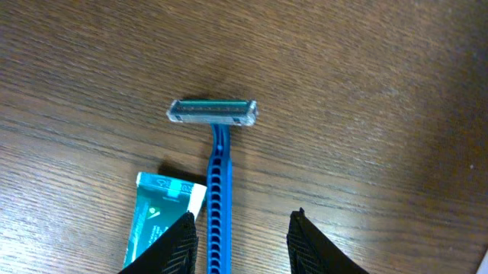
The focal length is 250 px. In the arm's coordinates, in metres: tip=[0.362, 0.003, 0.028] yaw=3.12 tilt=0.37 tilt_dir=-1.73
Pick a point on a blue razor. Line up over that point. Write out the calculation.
Blue razor: pixel (223, 113)
Going straight down, the gripper lands at: (238, 193)
Error right in the image ≈ -0.008 m
Error up in the image ≈ 0.043 m
Image right, in the arm's axes = (cos(yaw), sin(yaw)) = (cos(3.12), sin(3.12)) = (-1.000, 0.022)
Image up, in the arm's axes = (-sin(yaw), cos(yaw)) = (-0.022, -1.000)
Move = error right * image right + error up * image up = -0.008 * (-1.000, 0.022) + 0.043 * (-0.022, -1.000) = (0.007, -0.043) m
Goal = tip + move = (0.362, 0.003) + (0.007, -0.043) = (0.369, -0.040) m
Length of the move = sqrt(0.007^2 + (-0.043)^2) = 0.044 m
Lined up to begin with (within 0.02 m)? 0.044 >= 0.02, so no
